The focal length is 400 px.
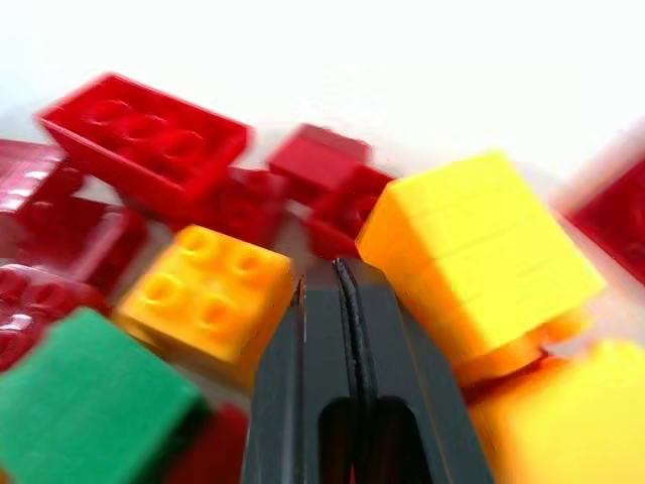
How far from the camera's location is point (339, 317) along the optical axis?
6.6 centimetres

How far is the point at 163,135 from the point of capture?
0.398ft

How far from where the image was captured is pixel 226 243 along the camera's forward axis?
0.103 m

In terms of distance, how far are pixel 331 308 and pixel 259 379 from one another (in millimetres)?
16

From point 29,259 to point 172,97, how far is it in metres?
0.066

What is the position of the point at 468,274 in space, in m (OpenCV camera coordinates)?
(0.030, 0.007, 0.078)

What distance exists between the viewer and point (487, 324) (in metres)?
0.073

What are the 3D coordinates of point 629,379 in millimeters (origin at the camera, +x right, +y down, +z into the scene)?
(58, 26, 73)

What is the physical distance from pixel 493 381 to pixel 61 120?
5.32 inches

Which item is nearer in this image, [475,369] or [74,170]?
[475,369]

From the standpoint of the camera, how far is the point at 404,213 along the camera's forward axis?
0.284 feet

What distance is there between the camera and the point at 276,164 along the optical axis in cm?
13.7

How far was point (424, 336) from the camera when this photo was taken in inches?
2.67

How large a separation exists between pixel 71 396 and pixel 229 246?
0.047 metres

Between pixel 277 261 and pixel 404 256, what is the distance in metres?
0.032

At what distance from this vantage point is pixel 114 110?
12.6 centimetres

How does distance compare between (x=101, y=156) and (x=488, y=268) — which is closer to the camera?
(x=488, y=268)

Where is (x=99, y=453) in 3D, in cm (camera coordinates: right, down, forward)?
(-4.0, 3.9, 7.2)

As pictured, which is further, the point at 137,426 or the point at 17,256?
the point at 17,256

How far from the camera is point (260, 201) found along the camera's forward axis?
129mm

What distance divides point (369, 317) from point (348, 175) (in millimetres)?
74
